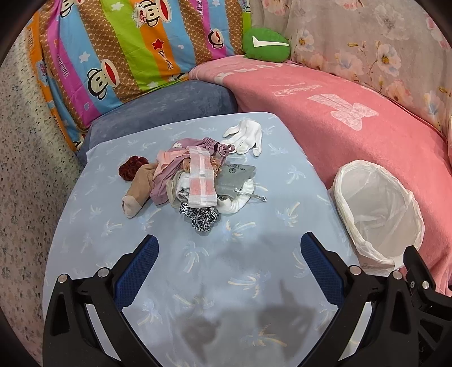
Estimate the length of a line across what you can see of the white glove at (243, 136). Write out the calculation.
Actual span ≈ 9.6 cm
Edges: (223, 134), (261, 138)
Span in pixels = √((261 - 223)² + (138 - 134)²) = 38 px
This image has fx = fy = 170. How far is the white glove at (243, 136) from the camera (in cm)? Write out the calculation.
Distance = focal length × actual span / span in pixels = 170 × 9.6 / 38 = 42.9 cm
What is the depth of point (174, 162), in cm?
29.3
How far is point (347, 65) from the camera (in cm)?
65.7
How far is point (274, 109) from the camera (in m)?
0.542
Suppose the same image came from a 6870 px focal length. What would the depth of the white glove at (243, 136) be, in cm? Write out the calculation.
Distance = focal length × actual span / span in pixels = 6870 × 9.6 / 38 = 1735.6 cm
